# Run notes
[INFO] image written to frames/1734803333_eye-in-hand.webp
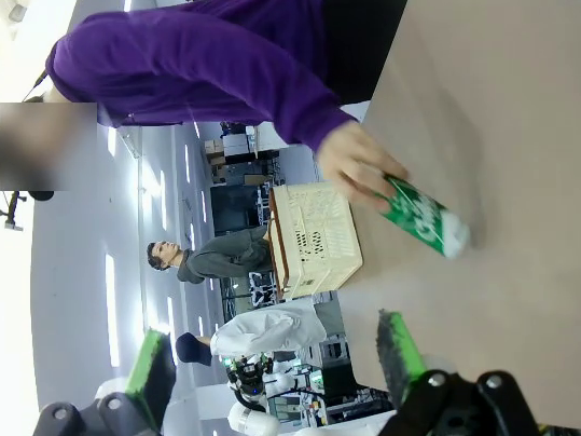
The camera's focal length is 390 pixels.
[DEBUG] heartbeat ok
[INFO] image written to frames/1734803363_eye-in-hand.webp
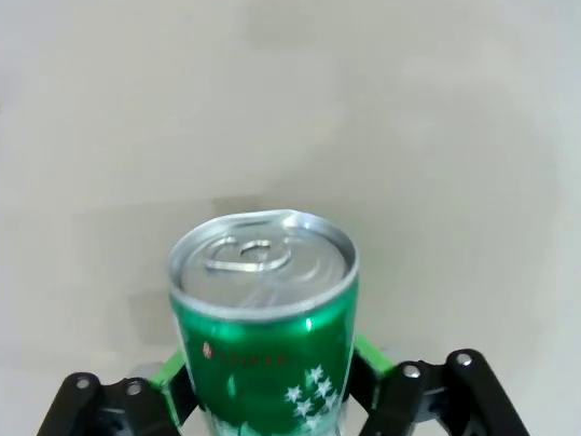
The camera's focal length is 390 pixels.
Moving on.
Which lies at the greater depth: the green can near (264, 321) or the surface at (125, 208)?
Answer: the surface at (125, 208)
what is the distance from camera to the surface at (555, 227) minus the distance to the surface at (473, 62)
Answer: about 2.7 centimetres
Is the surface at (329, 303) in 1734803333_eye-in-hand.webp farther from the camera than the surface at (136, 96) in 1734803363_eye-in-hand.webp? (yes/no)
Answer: yes
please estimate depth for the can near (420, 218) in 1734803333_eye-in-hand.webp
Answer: about 46.3 centimetres
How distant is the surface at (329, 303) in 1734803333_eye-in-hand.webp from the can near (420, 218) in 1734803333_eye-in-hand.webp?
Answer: about 193.9 centimetres
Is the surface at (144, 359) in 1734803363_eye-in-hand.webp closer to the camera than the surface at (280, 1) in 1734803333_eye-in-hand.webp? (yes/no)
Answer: yes
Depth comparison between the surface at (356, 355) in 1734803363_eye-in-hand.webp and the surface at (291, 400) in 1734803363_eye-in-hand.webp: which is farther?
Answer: the surface at (356, 355) in 1734803363_eye-in-hand.webp
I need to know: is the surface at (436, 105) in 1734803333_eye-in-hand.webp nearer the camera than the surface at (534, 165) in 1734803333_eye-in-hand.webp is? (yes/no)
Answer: no
